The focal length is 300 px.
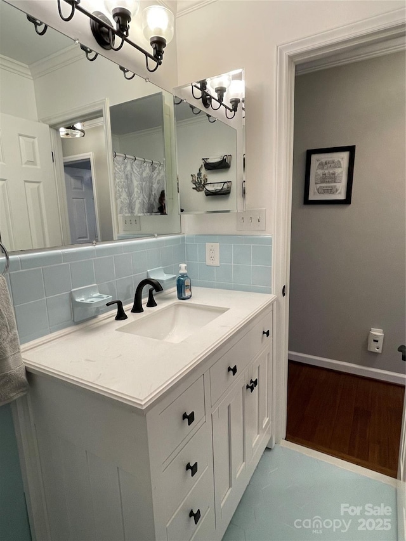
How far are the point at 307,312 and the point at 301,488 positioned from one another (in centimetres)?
138

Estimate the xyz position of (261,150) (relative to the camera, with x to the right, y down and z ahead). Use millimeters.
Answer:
(290, -592, 1482)

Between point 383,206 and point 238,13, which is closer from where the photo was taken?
point 238,13

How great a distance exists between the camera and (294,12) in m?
1.33

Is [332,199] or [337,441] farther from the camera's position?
[332,199]

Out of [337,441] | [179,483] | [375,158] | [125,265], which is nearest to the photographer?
[179,483]

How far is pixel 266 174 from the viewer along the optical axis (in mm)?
1489

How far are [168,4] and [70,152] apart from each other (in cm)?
104

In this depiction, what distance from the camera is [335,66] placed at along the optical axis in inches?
85.7

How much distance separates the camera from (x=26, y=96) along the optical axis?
96cm

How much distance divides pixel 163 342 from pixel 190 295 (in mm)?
529

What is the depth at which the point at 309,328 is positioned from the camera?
2602mm

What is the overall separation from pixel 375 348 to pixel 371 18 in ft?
6.84

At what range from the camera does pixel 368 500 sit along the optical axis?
1420 millimetres

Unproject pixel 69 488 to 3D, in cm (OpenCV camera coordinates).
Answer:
(-42, 68, 94)

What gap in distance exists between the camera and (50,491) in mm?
1003

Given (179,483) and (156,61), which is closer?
(179,483)

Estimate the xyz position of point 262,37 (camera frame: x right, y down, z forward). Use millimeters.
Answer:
(277, -1086, 1400)

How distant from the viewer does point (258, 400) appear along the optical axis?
4.76 ft

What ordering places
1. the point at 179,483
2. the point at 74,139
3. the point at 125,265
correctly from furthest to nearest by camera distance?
the point at 125,265
the point at 74,139
the point at 179,483

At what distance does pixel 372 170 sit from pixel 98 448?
236 cm

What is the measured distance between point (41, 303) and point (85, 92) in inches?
31.8

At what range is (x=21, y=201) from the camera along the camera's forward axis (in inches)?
37.8
